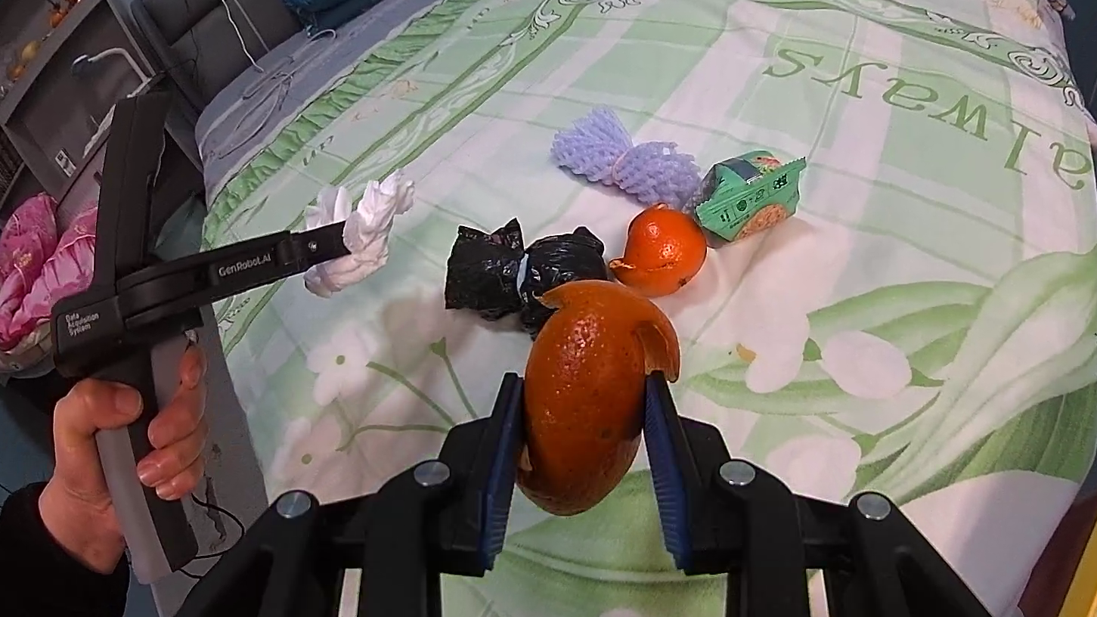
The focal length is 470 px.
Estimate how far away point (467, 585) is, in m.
0.190
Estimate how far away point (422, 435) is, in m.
0.254
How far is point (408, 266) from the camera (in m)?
0.360
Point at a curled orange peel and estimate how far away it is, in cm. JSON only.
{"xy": [585, 402], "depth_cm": 11.1}
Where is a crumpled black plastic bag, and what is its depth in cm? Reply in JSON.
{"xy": [509, 271], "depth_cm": 27.6}
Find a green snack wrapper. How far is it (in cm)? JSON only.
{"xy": [751, 195], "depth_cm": 25.0}
